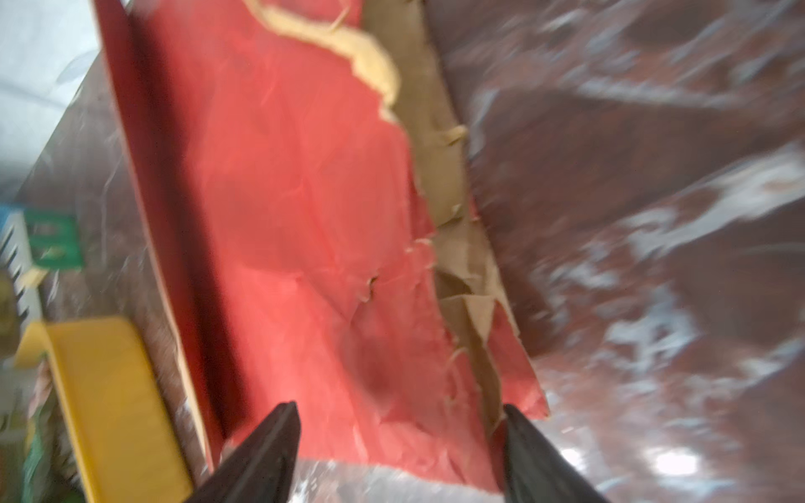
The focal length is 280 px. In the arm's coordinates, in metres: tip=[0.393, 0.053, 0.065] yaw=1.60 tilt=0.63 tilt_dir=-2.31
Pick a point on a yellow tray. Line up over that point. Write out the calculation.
Yellow tray: pixel (130, 460)
Where the gripper would land: (448, 352)
Gap right in the picture ≈ -0.259 m
Gap up in the picture ≈ -0.119 m
Picture right, in the arm's axes = (cos(yaw), sin(yaw)) = (cos(1.60), sin(1.60)) = (-0.029, 1.000)
Picture up, in the arm's axes = (-sin(yaw), cos(yaw)) = (-1.000, -0.029)
Move = gap right × picture right + gap up × picture up = -0.259 × (-0.029, 1.000) + (-0.119) × (-1.000, -0.029) = (0.127, -0.256) m
Target = tip + move = (0.393, 0.053) + (0.127, -0.256) = (0.520, -0.203) m
Distance to move = √(0.127² + (-0.256)²) = 0.286 m
Lined up before the move (within 0.02 m)? 0.286 ≥ 0.02, so no
